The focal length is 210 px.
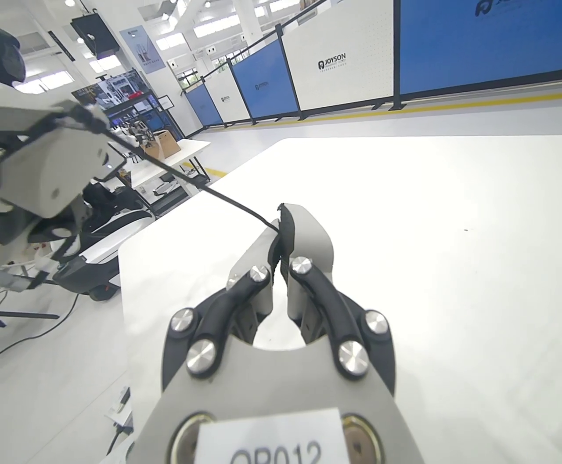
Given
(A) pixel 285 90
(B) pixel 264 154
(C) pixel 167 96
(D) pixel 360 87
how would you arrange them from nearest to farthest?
(B) pixel 264 154 < (D) pixel 360 87 < (A) pixel 285 90 < (C) pixel 167 96

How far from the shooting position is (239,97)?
3.37 metres

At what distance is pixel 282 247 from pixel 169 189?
3.12 meters

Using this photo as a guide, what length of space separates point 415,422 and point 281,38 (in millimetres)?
3263

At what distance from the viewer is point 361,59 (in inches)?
78.84

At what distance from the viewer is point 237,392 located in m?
0.05

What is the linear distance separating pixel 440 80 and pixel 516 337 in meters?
2.39

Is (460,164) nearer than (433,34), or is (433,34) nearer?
(460,164)

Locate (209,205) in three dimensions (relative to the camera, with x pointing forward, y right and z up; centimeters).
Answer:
(48.1, -18.1, 4.1)

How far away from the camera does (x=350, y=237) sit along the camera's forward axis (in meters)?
0.27

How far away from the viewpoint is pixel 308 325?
0.275 feet

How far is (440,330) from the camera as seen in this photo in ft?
0.53

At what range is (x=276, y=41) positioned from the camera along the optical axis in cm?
242.4

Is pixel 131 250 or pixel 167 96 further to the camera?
pixel 167 96

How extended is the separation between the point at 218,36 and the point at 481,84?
529.0cm

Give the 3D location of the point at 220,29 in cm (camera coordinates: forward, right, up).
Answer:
(443.3, -144.9, 440.1)

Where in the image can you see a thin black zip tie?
(207, 189)

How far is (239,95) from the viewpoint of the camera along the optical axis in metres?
3.34
